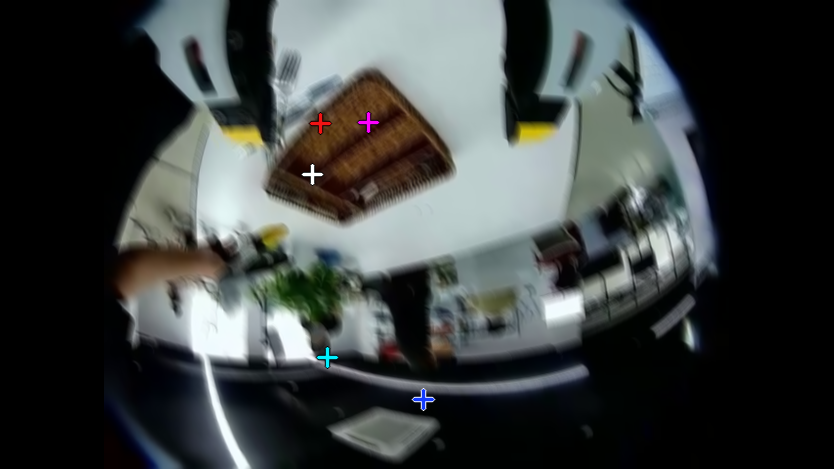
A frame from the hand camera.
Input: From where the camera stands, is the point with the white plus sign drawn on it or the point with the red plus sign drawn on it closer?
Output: That's the point with the red plus sign drawn on it.
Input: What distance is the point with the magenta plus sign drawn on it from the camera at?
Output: The depth is 32.3 centimeters.
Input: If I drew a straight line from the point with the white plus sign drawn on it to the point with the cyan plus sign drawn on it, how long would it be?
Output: Roughly 642.2 centimeters in a straight line.
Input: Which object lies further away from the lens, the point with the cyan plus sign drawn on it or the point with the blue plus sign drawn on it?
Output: It would be the point with the cyan plus sign drawn on it.
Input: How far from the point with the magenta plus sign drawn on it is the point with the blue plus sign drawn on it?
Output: Roughly 467.6 centimeters.
